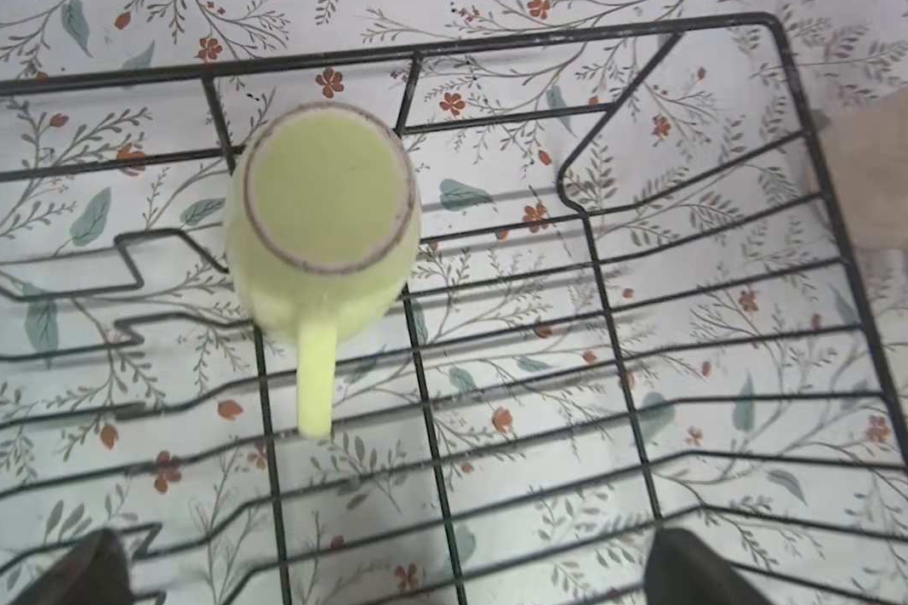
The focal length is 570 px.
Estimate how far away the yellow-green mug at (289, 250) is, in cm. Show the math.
Real span ≈ 5.8 cm
Endpoints: (227, 219), (391, 302)
Span in the image = √((391 - 227)² + (302 - 219)²) = 184 px
Distance = focal length × real span / span in the image = 570 × 5.8 / 184 = 18.0 cm
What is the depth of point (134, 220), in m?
0.29
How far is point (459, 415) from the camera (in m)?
0.30
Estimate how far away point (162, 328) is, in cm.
28.6
